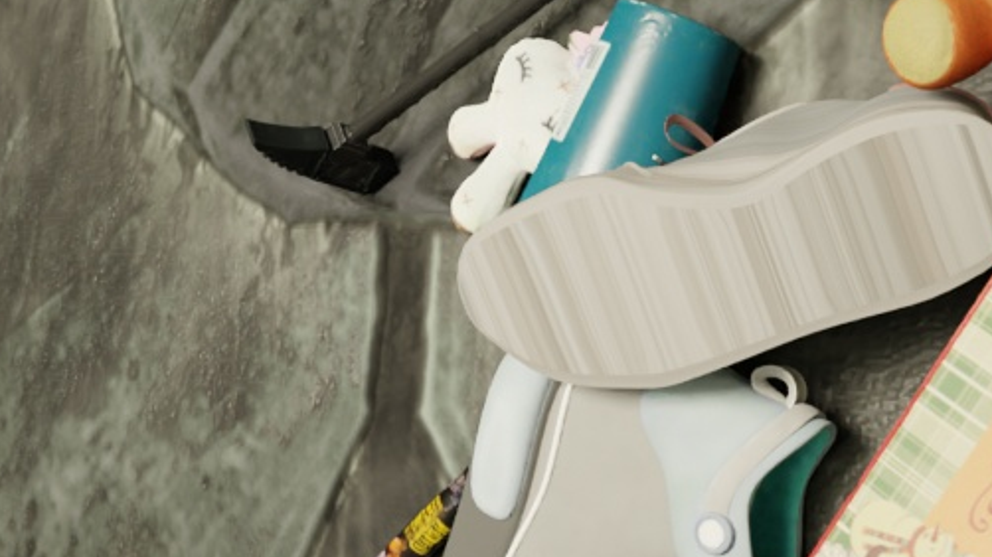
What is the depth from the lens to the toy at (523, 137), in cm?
86.1
